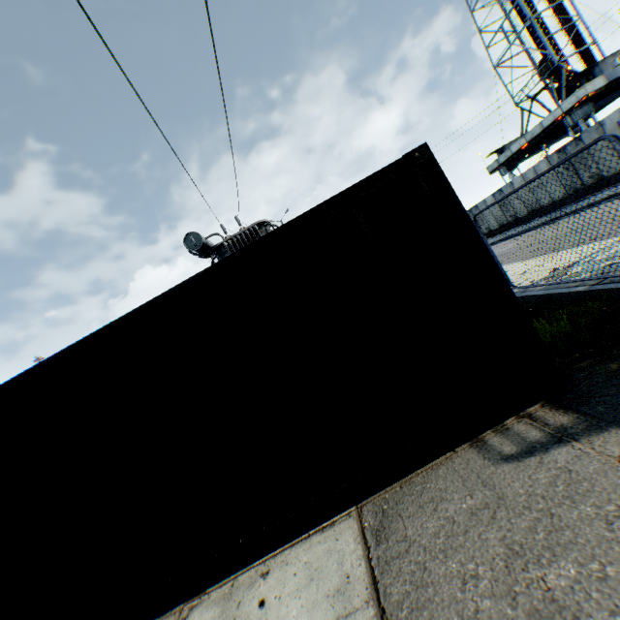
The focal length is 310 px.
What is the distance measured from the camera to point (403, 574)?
228 cm

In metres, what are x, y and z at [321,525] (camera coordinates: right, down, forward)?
(0.12, 2.29, 3.29)

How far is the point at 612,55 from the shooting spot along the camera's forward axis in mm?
23891

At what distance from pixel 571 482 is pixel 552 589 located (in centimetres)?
82

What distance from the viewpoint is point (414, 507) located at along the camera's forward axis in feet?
9.32

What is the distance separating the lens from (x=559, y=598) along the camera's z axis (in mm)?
1679

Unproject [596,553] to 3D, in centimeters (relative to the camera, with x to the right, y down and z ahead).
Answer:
(164, 140, 178)

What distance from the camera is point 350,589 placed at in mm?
2400

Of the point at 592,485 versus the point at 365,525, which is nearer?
the point at 592,485

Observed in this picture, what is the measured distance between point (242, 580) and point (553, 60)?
41.9m

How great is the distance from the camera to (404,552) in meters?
2.45

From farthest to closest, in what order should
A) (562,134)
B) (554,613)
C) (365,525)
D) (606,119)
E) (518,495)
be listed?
(562,134)
(606,119)
(365,525)
(518,495)
(554,613)

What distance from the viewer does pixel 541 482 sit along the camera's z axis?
239 centimetres

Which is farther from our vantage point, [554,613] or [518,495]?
[518,495]

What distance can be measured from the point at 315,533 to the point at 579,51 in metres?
42.8

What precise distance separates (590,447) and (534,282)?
6.37 metres

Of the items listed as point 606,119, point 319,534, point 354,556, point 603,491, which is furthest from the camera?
point 606,119

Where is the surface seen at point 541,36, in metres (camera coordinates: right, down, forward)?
(20.71, -24.53, 27.78)

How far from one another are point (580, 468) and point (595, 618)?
1.06 metres

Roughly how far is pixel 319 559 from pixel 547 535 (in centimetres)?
188

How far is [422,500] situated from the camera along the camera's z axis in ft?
9.39

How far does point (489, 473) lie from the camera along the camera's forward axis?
2.74 m

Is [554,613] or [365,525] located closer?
[554,613]
